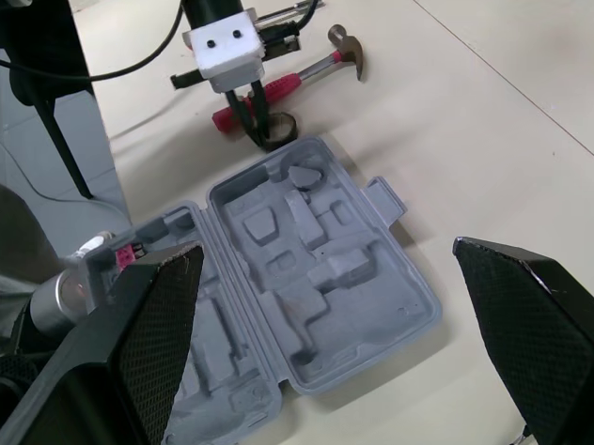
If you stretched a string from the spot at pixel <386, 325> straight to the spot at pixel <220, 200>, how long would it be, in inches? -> 7.2 inches
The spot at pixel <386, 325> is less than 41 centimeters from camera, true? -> yes
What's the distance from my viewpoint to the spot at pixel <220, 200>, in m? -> 0.344 meters
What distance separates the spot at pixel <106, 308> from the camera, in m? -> 0.065 meters
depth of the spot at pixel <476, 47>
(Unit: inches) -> 15.0 inches
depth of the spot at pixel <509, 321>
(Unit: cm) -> 7.8 centimeters
